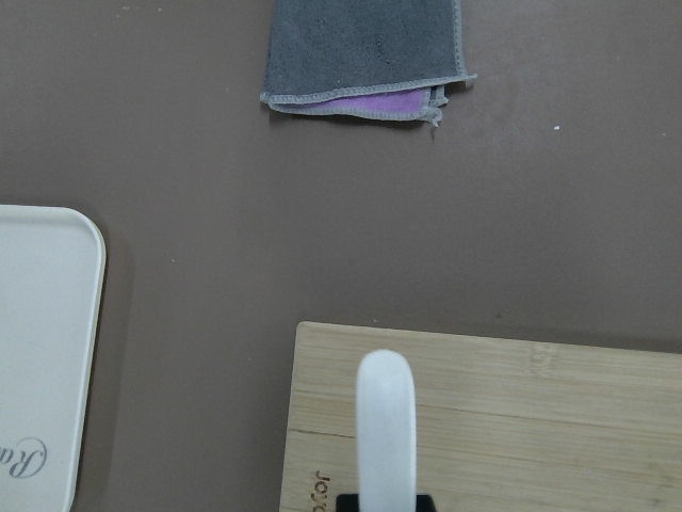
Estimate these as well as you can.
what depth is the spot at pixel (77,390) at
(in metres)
I'd say 0.334 metres.
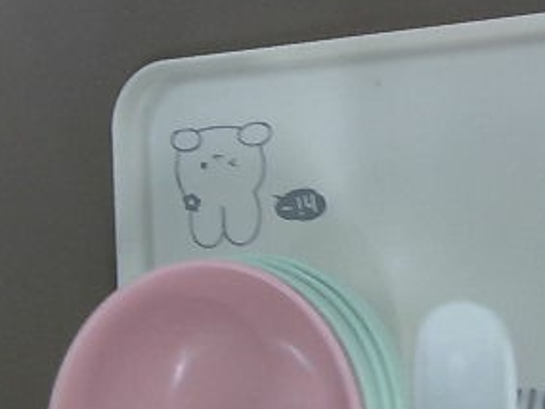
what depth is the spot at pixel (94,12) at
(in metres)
I'd say 0.508 metres.
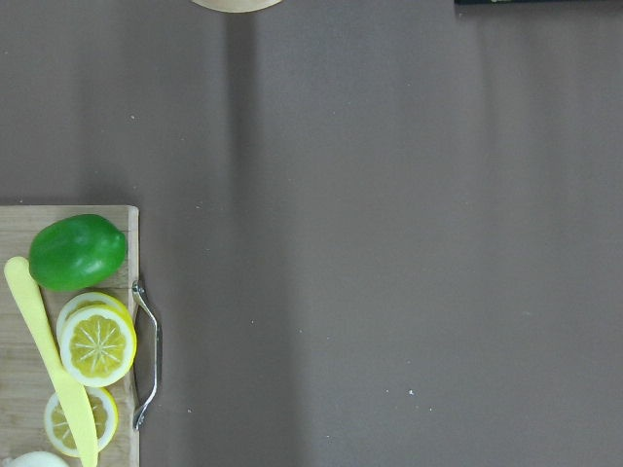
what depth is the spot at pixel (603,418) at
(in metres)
I'd say 0.343 metres.
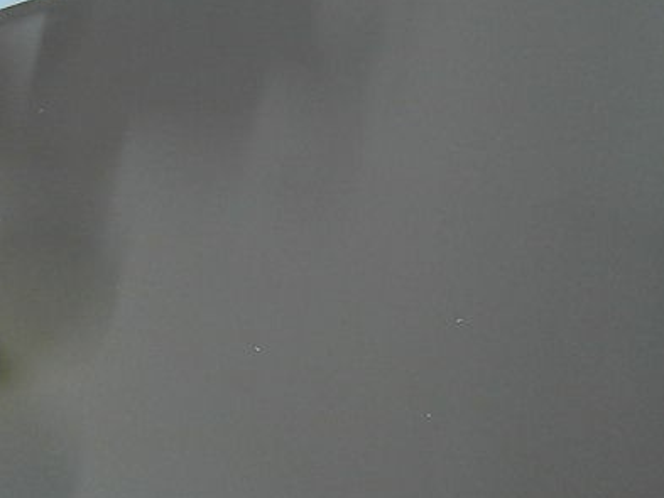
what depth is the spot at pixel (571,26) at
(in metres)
I'd say 0.409 metres.
